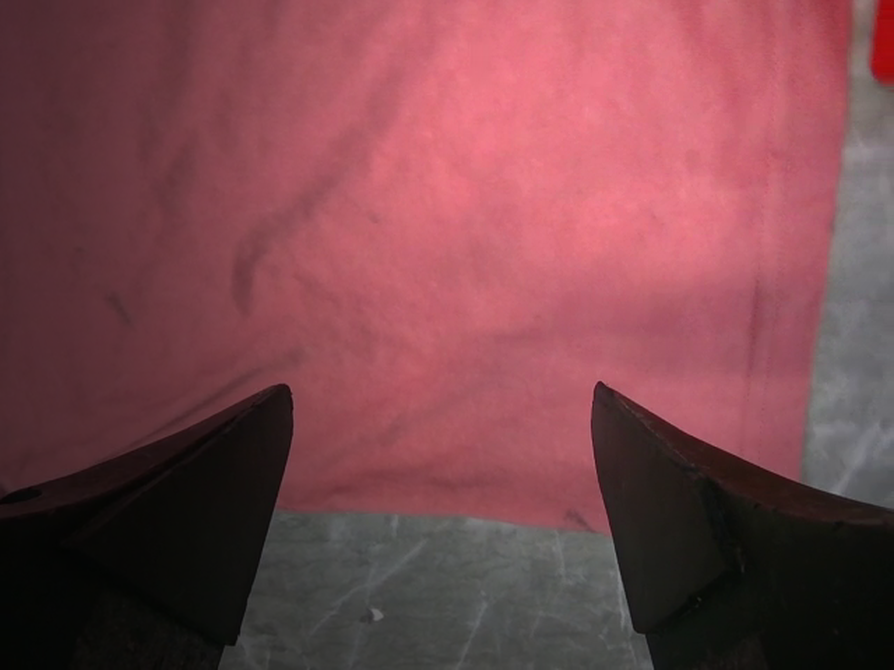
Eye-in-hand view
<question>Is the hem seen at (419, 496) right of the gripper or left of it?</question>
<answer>left</answer>
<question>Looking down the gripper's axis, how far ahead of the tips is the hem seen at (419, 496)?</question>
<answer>0.6 in</answer>
